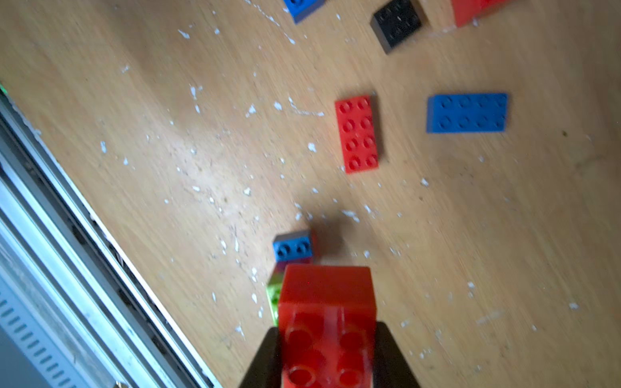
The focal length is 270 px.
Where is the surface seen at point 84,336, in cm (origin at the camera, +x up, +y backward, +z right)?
(-15.5, -32.6, -26.4)

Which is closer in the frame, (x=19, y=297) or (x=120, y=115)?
(x=120, y=115)

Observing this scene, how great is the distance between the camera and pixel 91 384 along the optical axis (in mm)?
335

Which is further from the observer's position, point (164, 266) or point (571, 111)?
point (164, 266)

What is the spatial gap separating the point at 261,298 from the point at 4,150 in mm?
307

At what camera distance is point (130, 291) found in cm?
33.4

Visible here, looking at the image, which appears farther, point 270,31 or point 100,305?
point 100,305

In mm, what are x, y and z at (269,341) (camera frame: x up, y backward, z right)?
(-44, -88, -13)

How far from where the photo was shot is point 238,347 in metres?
0.317

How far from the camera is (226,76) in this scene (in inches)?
10.09

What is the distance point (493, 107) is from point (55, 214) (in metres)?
0.454

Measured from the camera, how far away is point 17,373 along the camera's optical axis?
13.25 inches

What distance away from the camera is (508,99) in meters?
0.225

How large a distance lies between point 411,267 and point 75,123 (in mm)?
371

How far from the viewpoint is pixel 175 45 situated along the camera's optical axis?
25.4cm

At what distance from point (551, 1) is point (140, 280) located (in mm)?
493

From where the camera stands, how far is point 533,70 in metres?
0.237

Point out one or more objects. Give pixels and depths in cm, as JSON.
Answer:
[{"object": "long red brick", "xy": [326, 293], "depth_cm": 8.4}]
